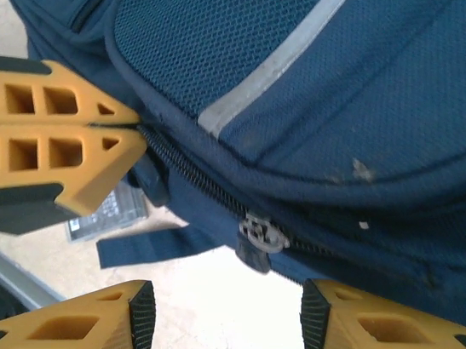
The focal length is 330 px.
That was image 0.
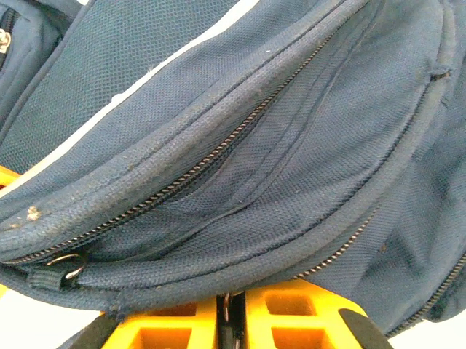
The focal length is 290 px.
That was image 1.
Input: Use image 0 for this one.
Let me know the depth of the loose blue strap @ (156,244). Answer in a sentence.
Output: The loose blue strap @ (156,244) lies at roughly 26.8 centimetres from the camera.
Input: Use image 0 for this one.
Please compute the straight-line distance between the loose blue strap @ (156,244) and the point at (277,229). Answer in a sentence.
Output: In the real scene, the loose blue strap @ (156,244) and the point at (277,229) are separated by 20.0 centimetres, point to point.
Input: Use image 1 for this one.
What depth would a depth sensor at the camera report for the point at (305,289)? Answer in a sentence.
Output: The estimated depth of the point at (305,289) from the camera is 7.1 centimetres.
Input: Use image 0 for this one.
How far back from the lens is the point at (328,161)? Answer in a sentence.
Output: The point at (328,161) has a depth from the camera of 7.3 centimetres.
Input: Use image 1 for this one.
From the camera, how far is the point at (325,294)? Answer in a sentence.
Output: The point at (325,294) appears at a camera distance of 6.9 centimetres.
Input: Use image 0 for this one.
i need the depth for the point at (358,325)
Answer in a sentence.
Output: The camera is separated from the point at (358,325) by 6.7 centimetres.
